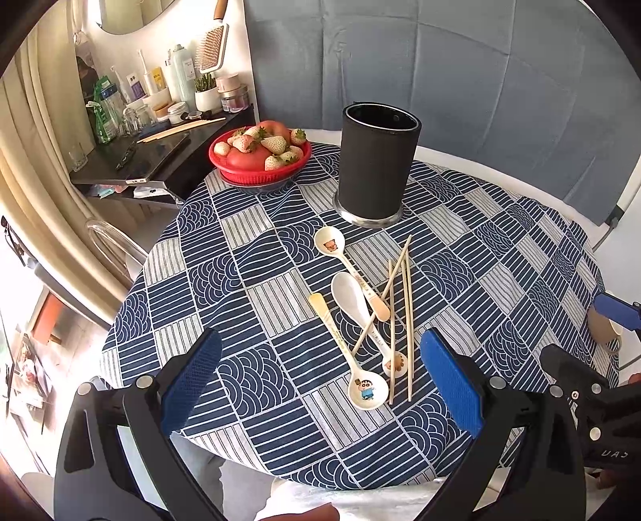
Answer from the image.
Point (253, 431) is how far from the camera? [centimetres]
Roughly 20.8 cm from the viewpoint.

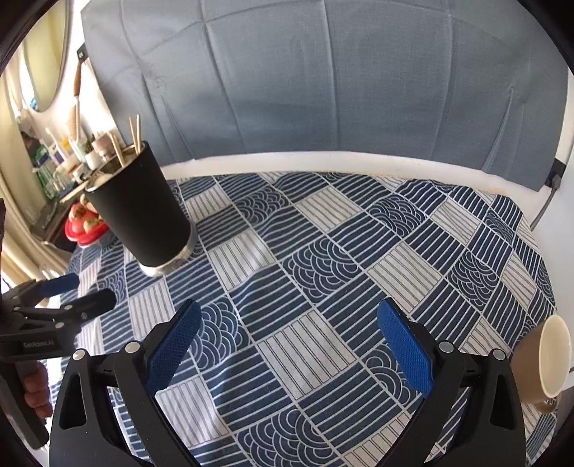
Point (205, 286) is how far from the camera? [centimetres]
Roughly 26.2 cm from the viewpoint.

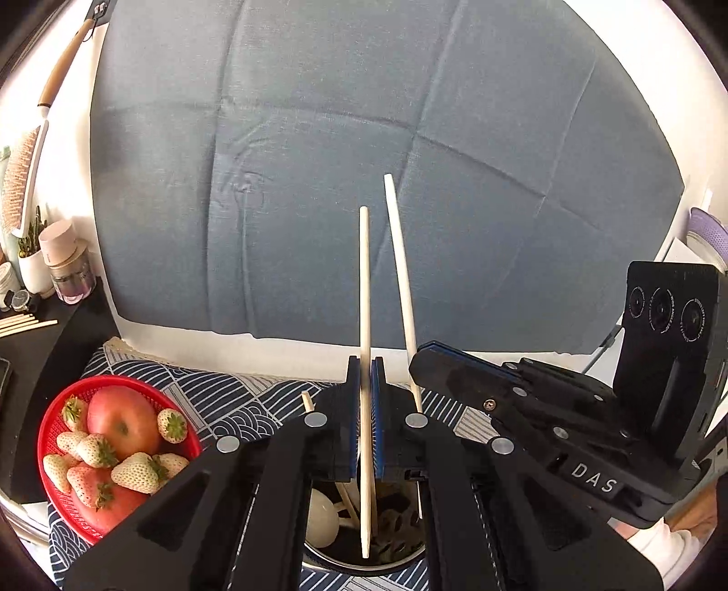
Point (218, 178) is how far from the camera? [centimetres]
Roughly 24.1 cm from the viewpoint.

